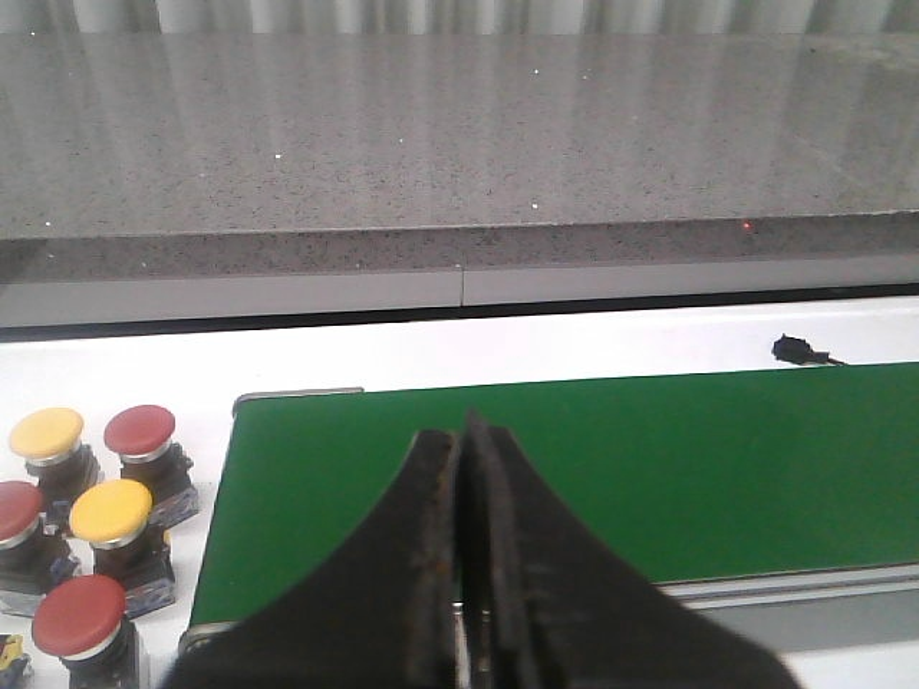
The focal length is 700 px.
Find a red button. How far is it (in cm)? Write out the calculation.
Position in the image: (145, 427)
Edges: (105, 429), (174, 429)
Span in pixels = 174 - 105 = 69 px
True span ≈ 3.8 cm
Depth = focal length * true span / span in pixels = 700 * 3.8 / 69 = 38.6 cm
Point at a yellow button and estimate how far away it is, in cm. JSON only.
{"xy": [46, 434], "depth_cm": 40.5}
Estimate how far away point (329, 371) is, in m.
0.57
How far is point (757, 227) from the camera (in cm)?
60.3
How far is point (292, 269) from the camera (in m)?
0.58
